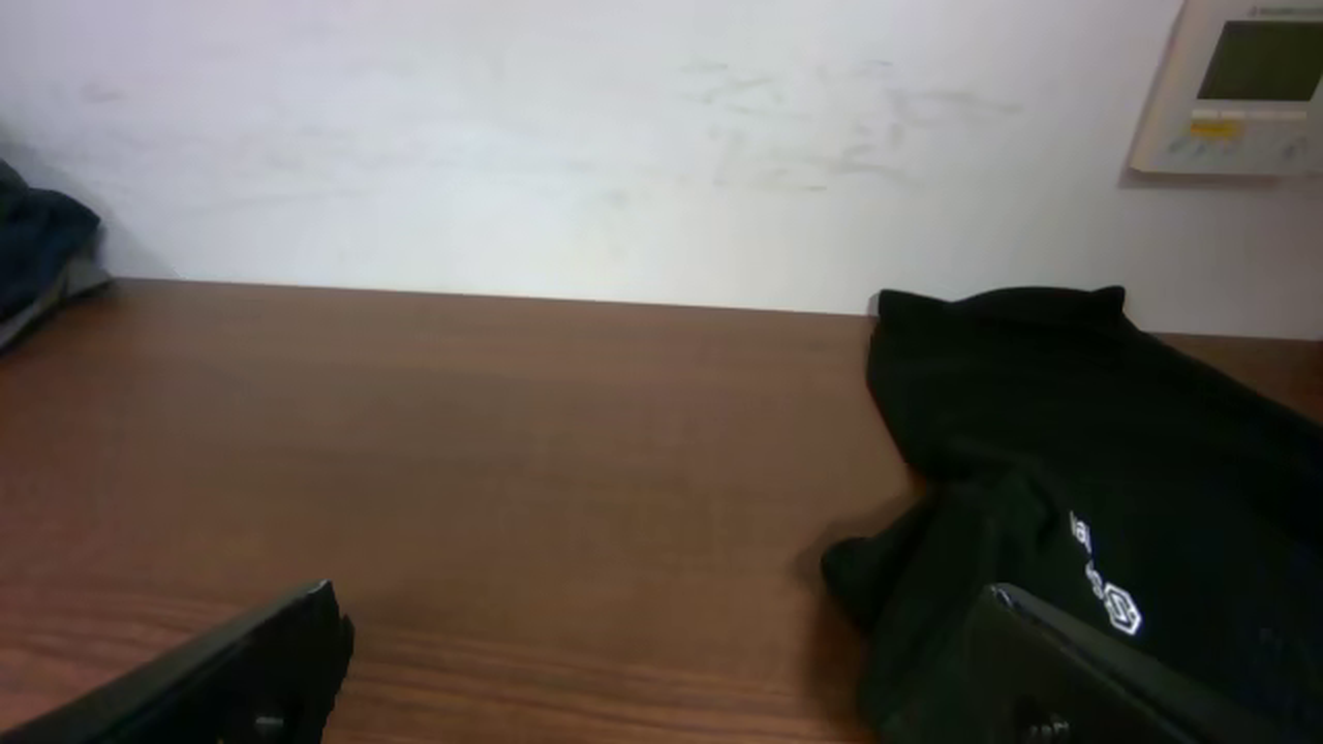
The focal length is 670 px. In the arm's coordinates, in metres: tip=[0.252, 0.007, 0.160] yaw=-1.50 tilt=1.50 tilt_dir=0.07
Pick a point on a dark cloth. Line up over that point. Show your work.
Dark cloth: at (1123, 476)
Going straight down, the gripper lands: below the picture
Error right in the picture ≈ 0.280 m
Error up in the picture ≈ 0.254 m
Picture right, in the arm's axes = (cos(yaw), sin(yaw)) = (cos(-1.50), sin(-1.50)) = (0.071, -0.997)
Picture up, in the arm's axes = (-sin(yaw), cos(yaw)) = (0.997, 0.071)
Move = error right × picture right + error up × picture up = 0.280 × (0.071, -0.997) + 0.254 × (0.997, 0.071) = (0.273, -0.261) m
Goal = tip + move = (0.252, 0.007) + (0.273, -0.261) = (0.525, -0.254) m
Length of the move = √(0.273² + (-0.261)²) = 0.378 m
Already lined up (within 0.02 m)? 0.378 ≥ 0.02, so no
